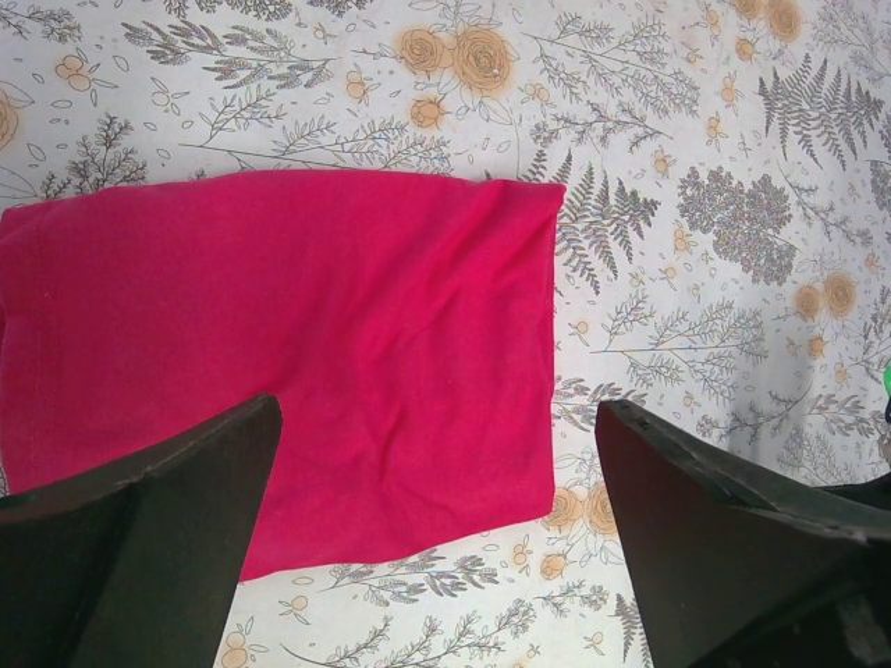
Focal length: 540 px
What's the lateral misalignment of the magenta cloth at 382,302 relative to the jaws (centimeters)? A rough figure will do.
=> left 3 centimeters
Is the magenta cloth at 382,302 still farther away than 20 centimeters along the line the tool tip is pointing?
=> no
